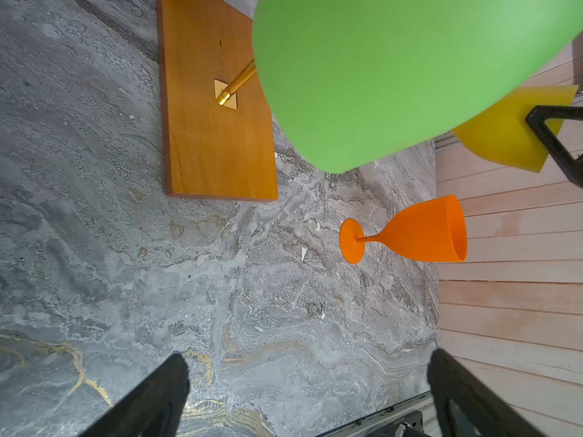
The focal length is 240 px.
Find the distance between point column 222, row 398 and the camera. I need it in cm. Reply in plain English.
Point column 222, row 398 is at a depth of 24.8 cm.

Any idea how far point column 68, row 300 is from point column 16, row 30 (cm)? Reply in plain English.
distance from point column 68, row 300 to point column 16, row 30 is roughly 18.6 cm

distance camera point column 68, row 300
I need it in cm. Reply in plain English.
Relative to the camera, point column 68, row 300 sits at a depth of 18.9 cm.

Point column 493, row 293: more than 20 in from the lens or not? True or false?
True

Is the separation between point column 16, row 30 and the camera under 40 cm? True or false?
True

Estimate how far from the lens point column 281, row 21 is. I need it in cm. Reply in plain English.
In camera coordinates, point column 281, row 21 has a depth of 8.6 cm.

